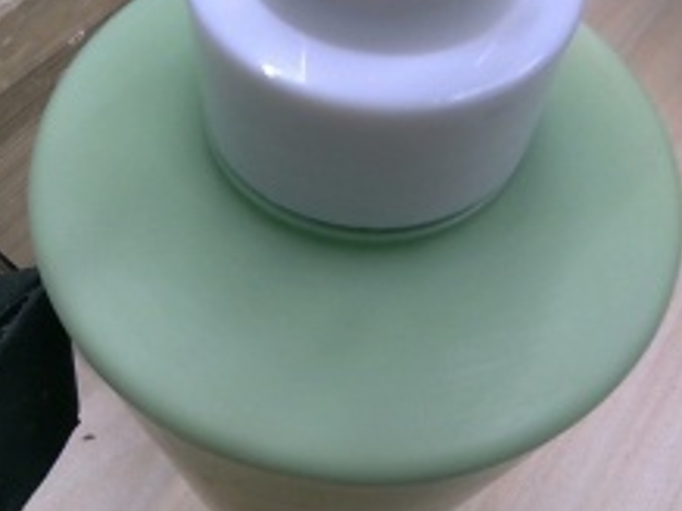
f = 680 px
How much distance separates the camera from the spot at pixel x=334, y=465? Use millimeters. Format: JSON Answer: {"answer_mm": 65}
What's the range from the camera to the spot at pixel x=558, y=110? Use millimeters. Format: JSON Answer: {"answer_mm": 84}
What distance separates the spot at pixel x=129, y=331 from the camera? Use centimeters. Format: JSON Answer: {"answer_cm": 7.0}
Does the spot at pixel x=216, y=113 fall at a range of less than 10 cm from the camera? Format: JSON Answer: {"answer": true}
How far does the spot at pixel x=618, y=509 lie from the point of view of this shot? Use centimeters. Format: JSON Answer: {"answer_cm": 24.0}
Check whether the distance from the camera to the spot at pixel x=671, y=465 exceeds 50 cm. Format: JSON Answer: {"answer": false}
